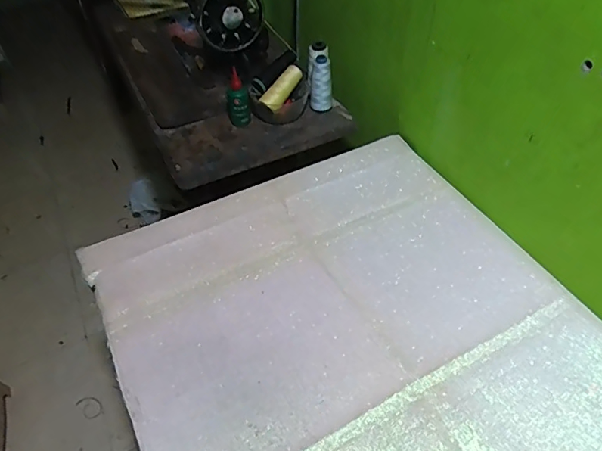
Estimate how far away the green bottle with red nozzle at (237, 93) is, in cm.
91.4
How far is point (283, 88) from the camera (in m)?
0.921
